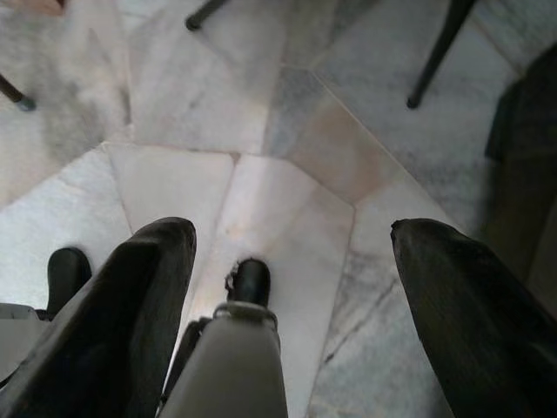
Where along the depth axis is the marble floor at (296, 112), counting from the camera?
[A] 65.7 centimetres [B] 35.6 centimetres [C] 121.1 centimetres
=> [A]
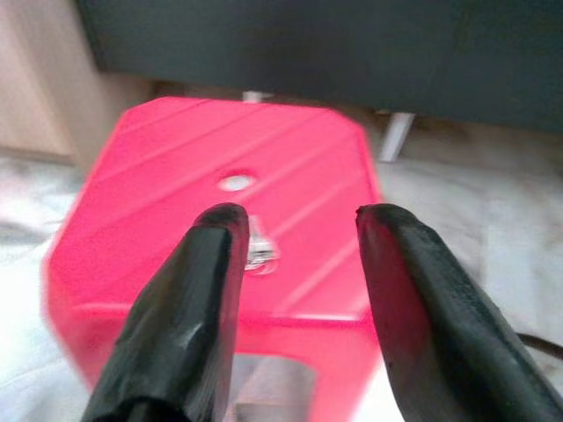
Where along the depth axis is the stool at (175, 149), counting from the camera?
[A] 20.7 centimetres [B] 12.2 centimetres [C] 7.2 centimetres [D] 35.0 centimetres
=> [D]
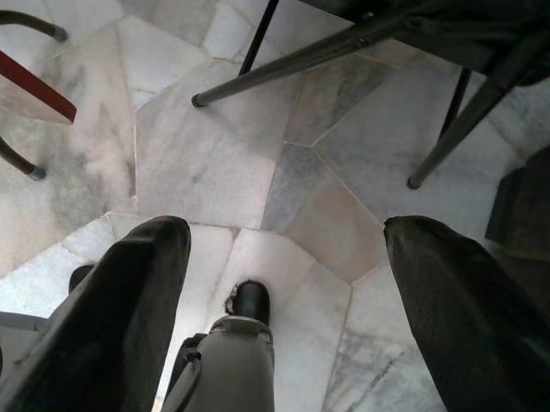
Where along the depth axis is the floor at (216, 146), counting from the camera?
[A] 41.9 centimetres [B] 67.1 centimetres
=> [B]
